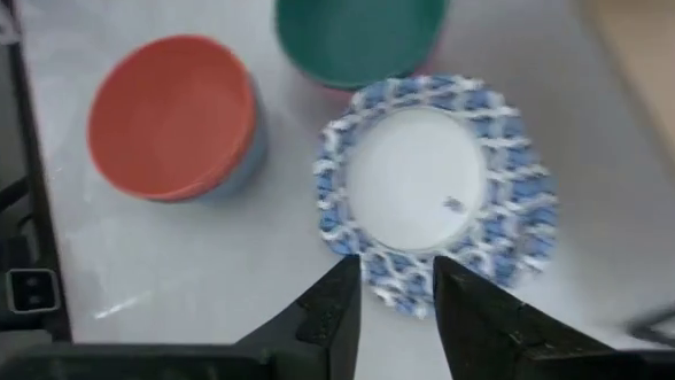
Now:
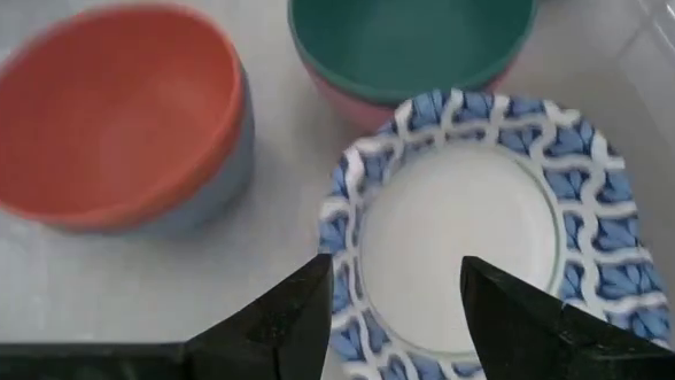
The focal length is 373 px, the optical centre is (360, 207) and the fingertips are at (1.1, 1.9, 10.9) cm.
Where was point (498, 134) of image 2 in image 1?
[429, 100]
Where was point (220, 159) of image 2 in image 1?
[247, 145]
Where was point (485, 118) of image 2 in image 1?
[416, 92]
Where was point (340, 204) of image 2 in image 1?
[326, 164]
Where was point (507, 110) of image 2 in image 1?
[430, 85]
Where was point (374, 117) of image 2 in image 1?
[343, 97]
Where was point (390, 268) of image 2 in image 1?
[370, 199]
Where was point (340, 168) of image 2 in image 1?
[322, 140]
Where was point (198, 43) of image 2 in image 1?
[212, 59]
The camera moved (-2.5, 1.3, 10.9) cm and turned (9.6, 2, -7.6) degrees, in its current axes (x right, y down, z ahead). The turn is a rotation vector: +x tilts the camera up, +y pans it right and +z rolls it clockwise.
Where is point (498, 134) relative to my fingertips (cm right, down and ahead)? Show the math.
Same point in image 1: (429, 100)
Lens distortion: small
Without the rotation = (429, 100) rotated by (-9.6, -2, 7.6) degrees = (423, 174)
Parallax in x = 423 − 498 = -75 px
Pixels from centre = 423 − 360 = 63 px
Depth = (focal length × move right − pixels from centre × move ahead) / parallax = (373 × (-2.5) − 63 × 10.9) / (-75) = (-932.5 − 686.7) / (-75) = -1619.2 / (-75) = 21.6 cm
Right of the camera = (x − centre x) × depth / focal length = (498 − 360) × 21.6 / 373 = 8.0 cm
Down from the camera = (y − centre y) × depth / focal length = (134 − 207) × 21.6 / 373 = -4.2 cm
Offset = (right, down, depth) − fingertips = (8.0, -4.2, 21.6) − (1.1, 1.9, 10.9) = (6.9, -6.1, 10.7) cm
Between the fingers? no
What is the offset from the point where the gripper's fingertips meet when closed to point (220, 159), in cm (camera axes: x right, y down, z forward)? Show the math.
Same point in image 1: (247, 145)
Lens distortion: small
Without the rotation = (247, 145) rotated by (-9.6, -2, 7.6) degrees = (240, 192)
Parallax in y = 192 − 159 = 33 px
Pixels from centre = 192 − 207 = -15 px
Depth = (focal length × move down − pixels from centre × move ahead) / parallax = (373 × 1.3 − (-15) × 10.9) / 33 = (484.9 − (-163.5)) / 33 = 648.4 / 33 = 19.6 cm
Right of the camera = (x − centre x) × depth / focal length = (220 − 360) × 19.6 / 373 = -7.4 cm
Down from the camera = (y − centre y) × depth / focal length = (159 − 207) × 19.6 / 373 = -2.5 cm
Offset = (right, down, depth) − fingertips = (-7.4, -2.5, 19.6) − (1.1, 1.9, 10.9) = (-8.5, -4.4, 8.7) cm
Between the fingers? no
